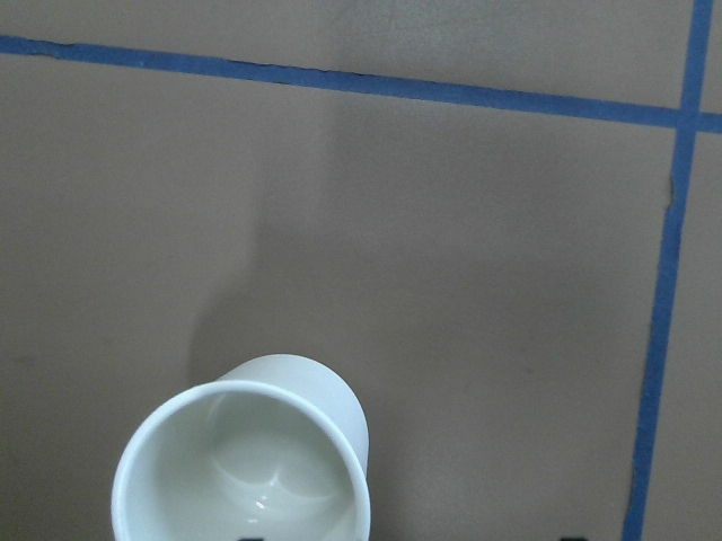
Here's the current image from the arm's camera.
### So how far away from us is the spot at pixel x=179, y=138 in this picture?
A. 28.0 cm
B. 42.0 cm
A

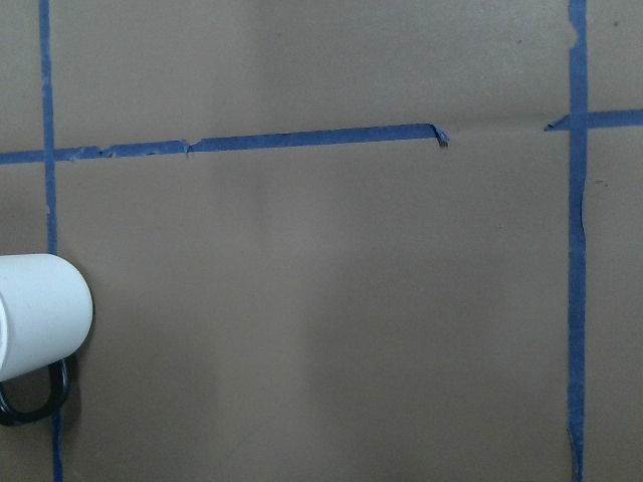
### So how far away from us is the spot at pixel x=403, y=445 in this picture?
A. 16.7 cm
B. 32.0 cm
B

